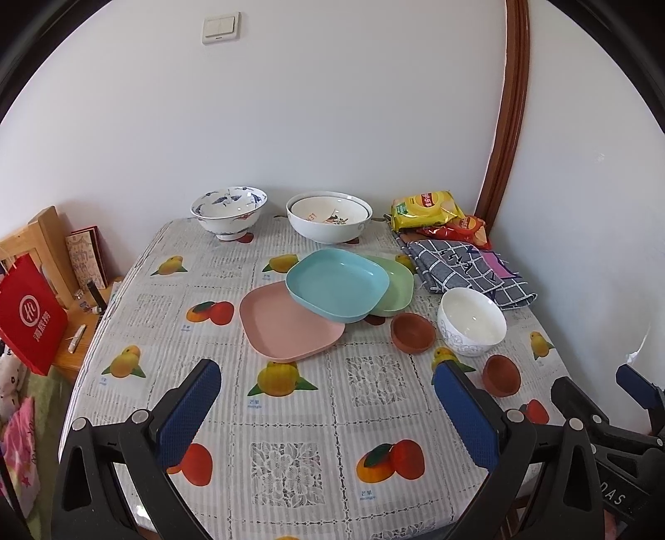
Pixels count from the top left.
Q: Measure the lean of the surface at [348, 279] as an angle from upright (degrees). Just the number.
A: 81
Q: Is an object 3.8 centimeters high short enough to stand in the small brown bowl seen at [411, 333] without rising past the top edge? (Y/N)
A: N
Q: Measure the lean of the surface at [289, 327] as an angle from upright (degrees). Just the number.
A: 84
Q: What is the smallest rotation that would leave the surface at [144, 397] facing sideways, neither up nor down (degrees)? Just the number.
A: 90
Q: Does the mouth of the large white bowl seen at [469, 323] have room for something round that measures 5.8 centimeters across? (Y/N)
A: Y
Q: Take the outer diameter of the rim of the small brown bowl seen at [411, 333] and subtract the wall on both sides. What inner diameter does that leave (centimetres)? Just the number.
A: 6.1
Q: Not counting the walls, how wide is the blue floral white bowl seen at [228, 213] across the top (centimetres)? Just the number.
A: 16.6
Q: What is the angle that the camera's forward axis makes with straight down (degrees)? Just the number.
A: 52
